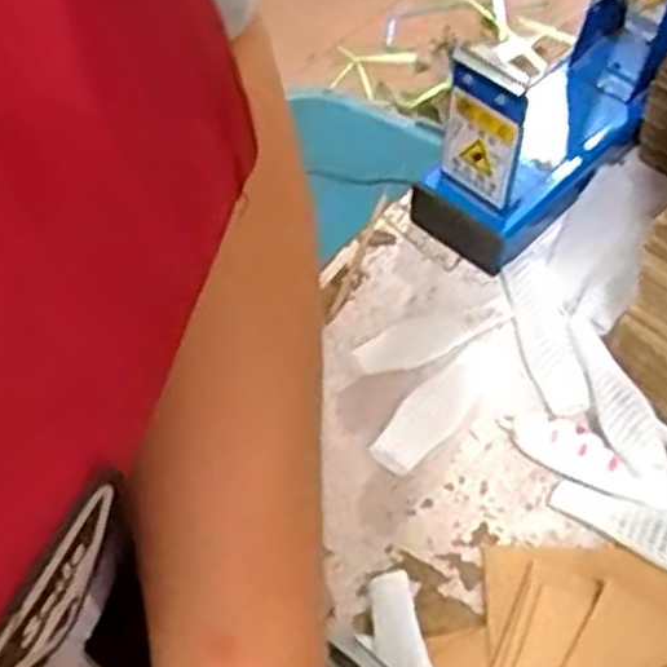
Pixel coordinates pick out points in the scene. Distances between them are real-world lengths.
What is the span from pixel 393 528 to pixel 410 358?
0.081 meters

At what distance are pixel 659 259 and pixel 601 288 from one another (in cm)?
10.4

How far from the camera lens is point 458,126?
0.508 meters

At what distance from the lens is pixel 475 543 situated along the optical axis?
0.452 meters

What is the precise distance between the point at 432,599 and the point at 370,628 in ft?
0.098

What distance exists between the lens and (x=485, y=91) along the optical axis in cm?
47.0

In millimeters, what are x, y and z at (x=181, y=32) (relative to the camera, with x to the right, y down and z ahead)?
(-28, -55, 186)

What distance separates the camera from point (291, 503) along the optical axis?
1.000 ft

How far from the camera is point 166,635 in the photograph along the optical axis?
0.964 feet

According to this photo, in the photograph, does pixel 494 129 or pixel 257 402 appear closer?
pixel 257 402

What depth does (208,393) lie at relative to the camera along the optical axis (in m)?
0.288

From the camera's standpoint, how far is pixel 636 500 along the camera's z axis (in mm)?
442

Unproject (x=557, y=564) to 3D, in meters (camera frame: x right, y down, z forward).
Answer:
(0.093, 0.095, 0.428)

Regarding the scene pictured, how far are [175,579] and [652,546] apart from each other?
218mm

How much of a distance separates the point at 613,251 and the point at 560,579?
0.192 metres

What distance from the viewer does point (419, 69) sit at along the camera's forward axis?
2189 mm

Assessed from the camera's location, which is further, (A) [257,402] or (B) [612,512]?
(B) [612,512]

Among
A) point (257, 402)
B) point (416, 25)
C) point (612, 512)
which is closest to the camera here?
point (257, 402)

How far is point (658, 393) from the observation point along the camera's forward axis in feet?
1.548

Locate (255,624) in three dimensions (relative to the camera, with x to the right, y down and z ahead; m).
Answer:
(-0.022, 0.083, 0.300)

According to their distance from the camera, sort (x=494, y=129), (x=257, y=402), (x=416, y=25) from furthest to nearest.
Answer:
1. (x=416, y=25)
2. (x=494, y=129)
3. (x=257, y=402)

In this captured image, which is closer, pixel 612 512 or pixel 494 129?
pixel 612 512

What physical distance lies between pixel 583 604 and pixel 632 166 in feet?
0.944
